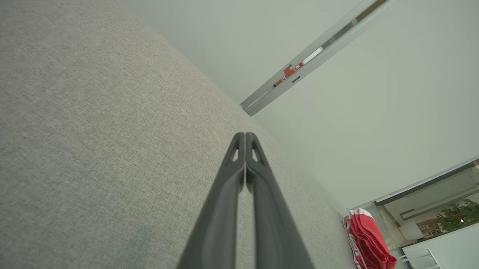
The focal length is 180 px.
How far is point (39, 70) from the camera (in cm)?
15.8
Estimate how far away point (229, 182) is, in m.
0.07
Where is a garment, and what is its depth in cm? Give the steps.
Pixel: (368, 238)
Endpoints: (352, 250), (382, 233)
Size in the image = sqrt((382 - 352)**2 + (250 - 233)**2) = 34 px
Physical size ~ 8.8 cm
Distance = focal length * physical size / size in the image = 180 * 8.8 / 34 = 46.6 cm
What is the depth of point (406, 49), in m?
0.62
